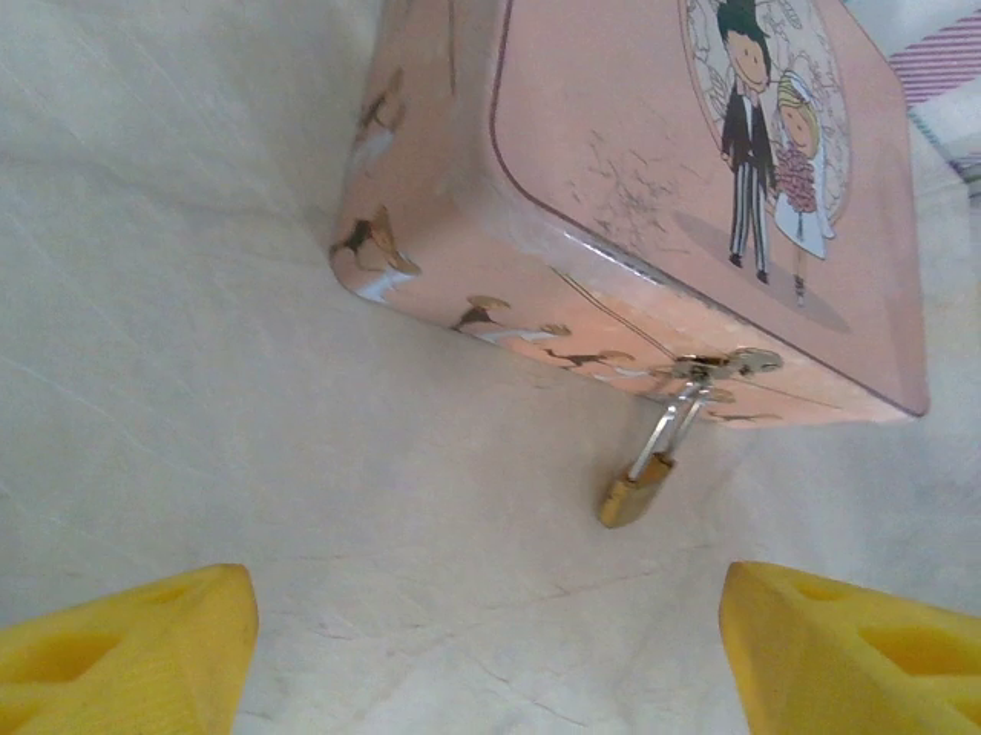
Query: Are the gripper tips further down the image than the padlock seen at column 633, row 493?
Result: yes
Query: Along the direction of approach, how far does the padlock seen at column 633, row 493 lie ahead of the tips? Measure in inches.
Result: 5 inches
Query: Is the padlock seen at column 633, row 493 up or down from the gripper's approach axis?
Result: down
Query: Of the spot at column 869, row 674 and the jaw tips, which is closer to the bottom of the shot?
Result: the spot at column 869, row 674
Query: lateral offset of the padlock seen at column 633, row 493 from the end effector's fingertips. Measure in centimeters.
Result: 6 centimeters right
